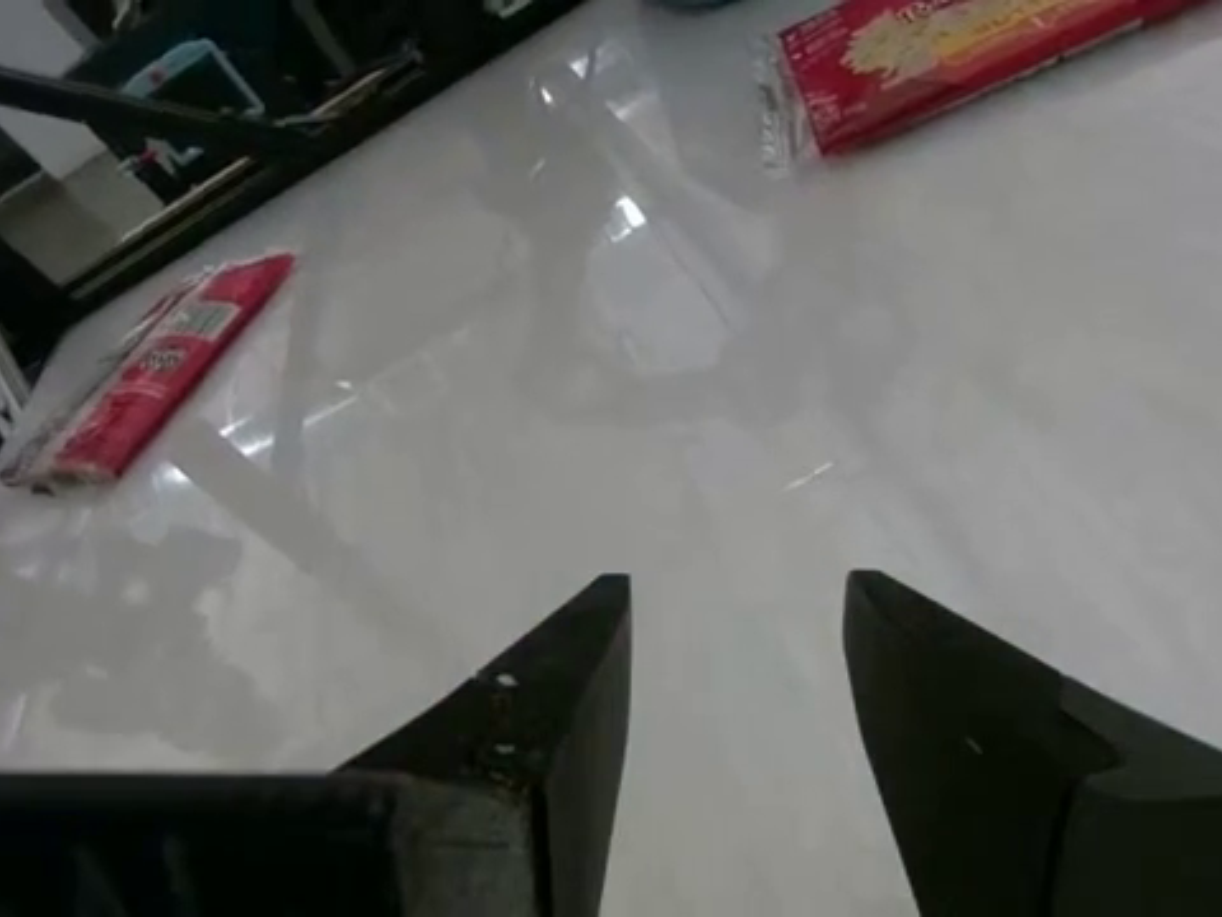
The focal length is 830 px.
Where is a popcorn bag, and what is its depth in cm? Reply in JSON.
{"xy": [77, 454], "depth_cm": 38.2}
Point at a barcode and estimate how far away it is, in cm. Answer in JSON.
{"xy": [202, 319], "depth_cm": 43.6}
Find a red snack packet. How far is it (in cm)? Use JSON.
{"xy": [882, 62], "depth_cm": 29.9}
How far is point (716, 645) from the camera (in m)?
0.185
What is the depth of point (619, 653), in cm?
8.8
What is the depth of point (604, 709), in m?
0.082
